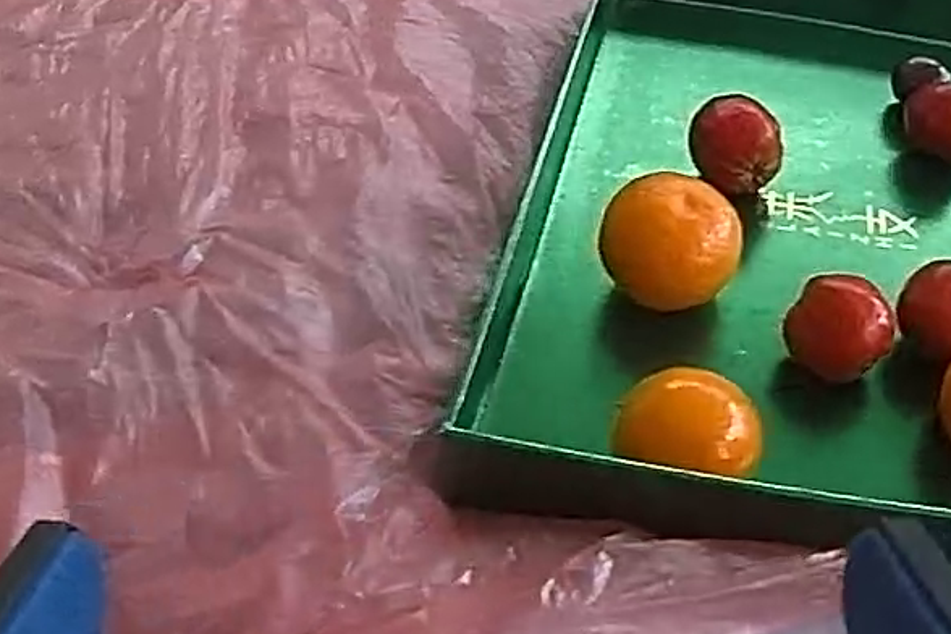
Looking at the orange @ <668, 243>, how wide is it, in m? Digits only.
0.044
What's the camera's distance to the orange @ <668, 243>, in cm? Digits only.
29.9
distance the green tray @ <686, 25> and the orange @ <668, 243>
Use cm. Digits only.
19.0
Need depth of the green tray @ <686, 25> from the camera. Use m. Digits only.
0.453
